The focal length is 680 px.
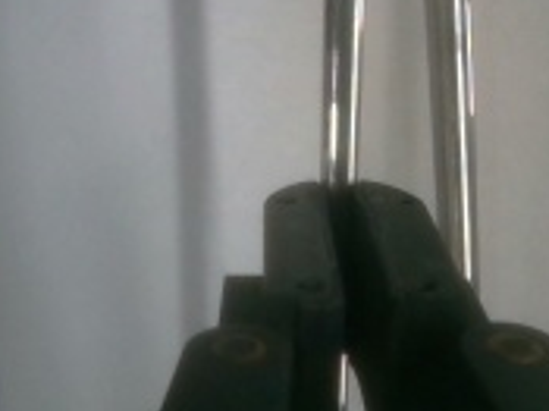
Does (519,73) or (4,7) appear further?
(519,73)

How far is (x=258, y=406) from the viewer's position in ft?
0.200

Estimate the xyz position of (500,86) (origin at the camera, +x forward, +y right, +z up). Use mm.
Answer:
(165, 55, 29)

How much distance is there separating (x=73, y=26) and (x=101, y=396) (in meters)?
0.083

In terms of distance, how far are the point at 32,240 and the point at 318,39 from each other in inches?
3.06

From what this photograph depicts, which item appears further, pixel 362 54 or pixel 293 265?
pixel 362 54

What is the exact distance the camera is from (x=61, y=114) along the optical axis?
0.147 metres

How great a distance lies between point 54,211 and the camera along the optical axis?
14.9cm

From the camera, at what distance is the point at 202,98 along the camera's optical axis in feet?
0.498

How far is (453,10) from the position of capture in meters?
0.160

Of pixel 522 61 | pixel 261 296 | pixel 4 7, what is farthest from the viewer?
pixel 522 61

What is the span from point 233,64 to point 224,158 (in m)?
0.021

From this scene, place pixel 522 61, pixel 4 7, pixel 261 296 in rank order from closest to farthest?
pixel 261 296, pixel 4 7, pixel 522 61

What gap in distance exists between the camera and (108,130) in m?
0.149

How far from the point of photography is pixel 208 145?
15.4cm

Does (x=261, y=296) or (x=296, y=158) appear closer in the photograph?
(x=261, y=296)

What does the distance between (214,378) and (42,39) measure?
104 millimetres

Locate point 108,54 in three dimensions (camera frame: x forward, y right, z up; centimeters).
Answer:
(14.7, -3.6, 3.3)

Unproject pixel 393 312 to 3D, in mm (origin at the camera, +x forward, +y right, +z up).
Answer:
(74, 13, -11)

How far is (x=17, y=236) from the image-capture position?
0.148 metres

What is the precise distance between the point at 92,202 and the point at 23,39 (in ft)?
0.123

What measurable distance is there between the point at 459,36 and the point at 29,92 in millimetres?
99

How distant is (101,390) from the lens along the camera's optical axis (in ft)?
0.515
